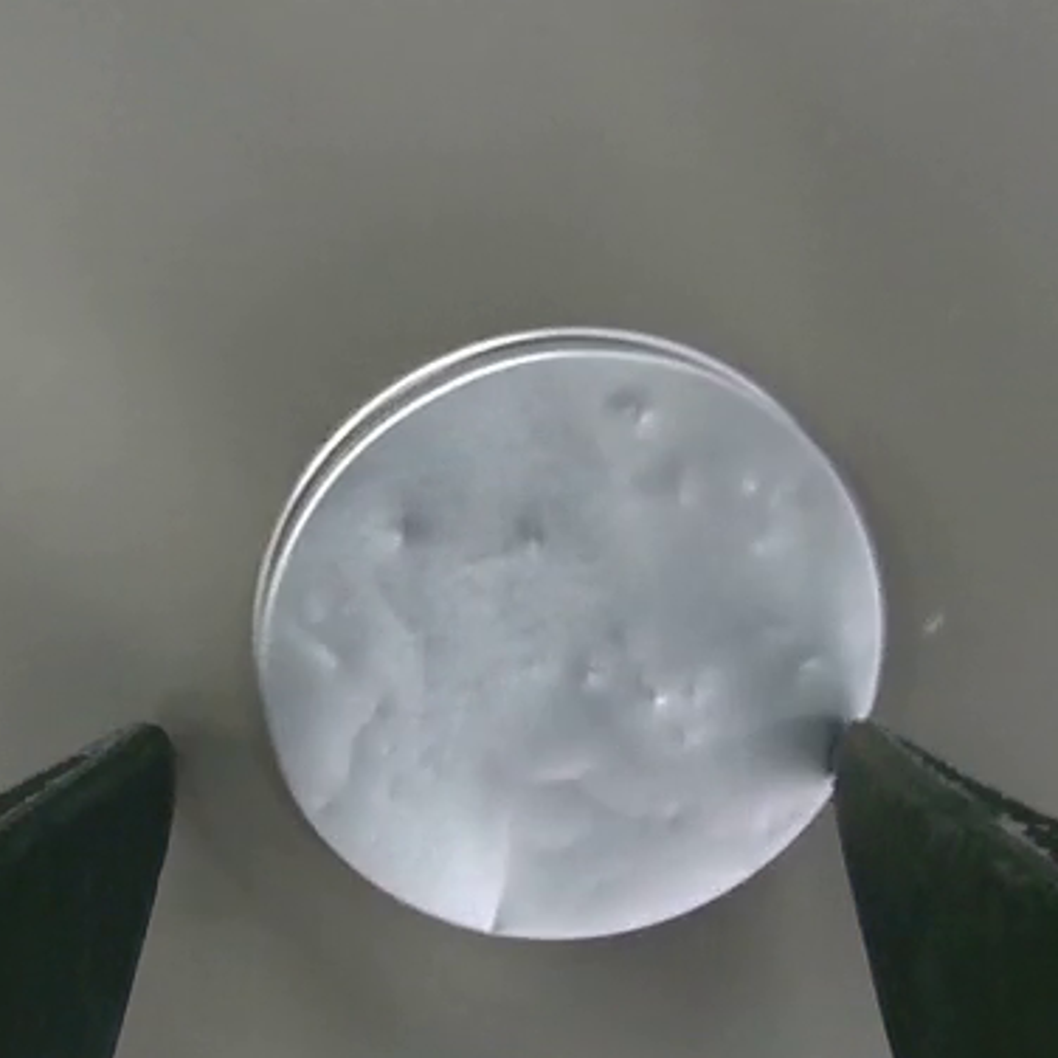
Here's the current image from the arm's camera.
Looking through the camera, the round silvery lid located at (569, 614) is about 5.8 inches away.
Measured across, the round silvery lid located at (569, 614) comes to 3.4 inches.
